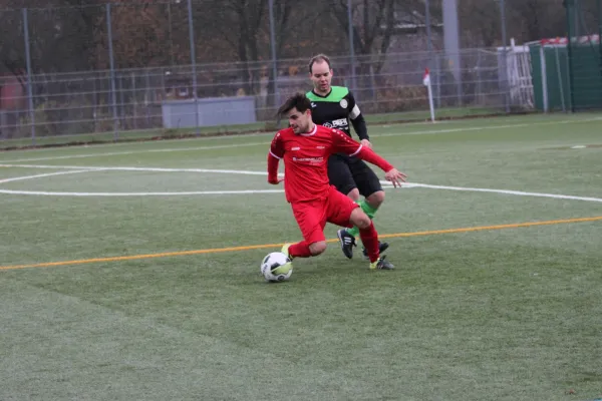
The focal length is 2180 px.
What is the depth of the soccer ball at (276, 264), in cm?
1606.2
